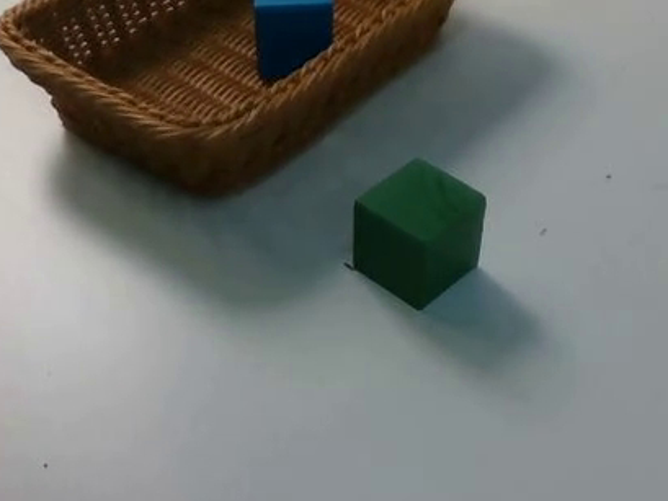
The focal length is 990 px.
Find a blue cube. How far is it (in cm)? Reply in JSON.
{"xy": [293, 15], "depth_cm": 61.9}
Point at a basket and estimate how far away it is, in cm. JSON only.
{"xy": [121, 115], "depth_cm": 54.8}
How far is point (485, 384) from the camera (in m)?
0.496
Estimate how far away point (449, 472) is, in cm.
46.2
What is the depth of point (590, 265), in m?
0.550
